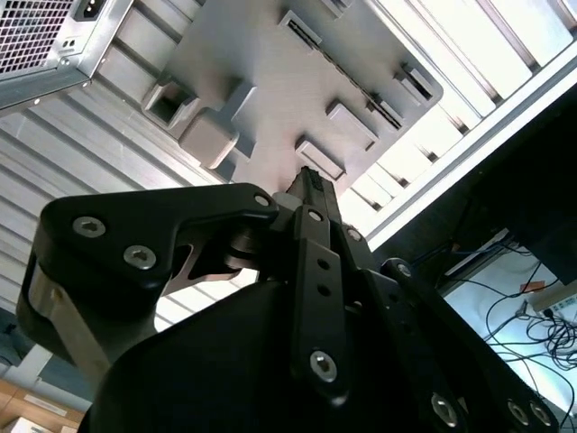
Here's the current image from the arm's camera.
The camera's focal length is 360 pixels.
(1) Say which is nearer to the lens: the surface at (420, 123) or the power supply grille at pixel (37, 32). Reply in plain English.
Solution: Comparing the surface at (420, 123) and the power supply grille at pixel (37, 32), the smaller distance from the camera belongs to the power supply grille at pixel (37, 32).
(2) From this vantage point, how far off is the surface at (390, 184) in centimetres? Reply in plain English.
Solution: The surface at (390, 184) has a depth from the camera of 39.4 centimetres.
(3) Judging from the image, how far is the power supply grille at pixel (37, 32) from the surface at (420, 123) in centimetres? Reply in plain English.
Solution: The direct distance between the power supply grille at pixel (37, 32) and the surface at (420, 123) works out to 32.7 centimetres.
(4) Quick one: depth of the surface at (459, 198) in centimetres? Reply in plain English.
Solution: From where the picture was taken, the surface at (459, 198) is about 129.0 centimetres away.
(5) Quick one: depth of the surface at (206, 122) in centimetres? Reply in plain English.
Solution: Along the camera's viewing axis, the surface at (206, 122) is 21.6 centimetres out.
(6) Need depth of the surface at (489, 395) from the camera. [centimetres] Reply in plain English.
Solution: Seen from the camera, the surface at (489, 395) lies at a depth of 7.7 centimetres.
(7) Give the depth of the surface at (118, 229) relative to the camera. [centimetres] Reply in plain English.
Solution: By my estimate, the surface at (118, 229) is 8.1 centimetres from the camera.
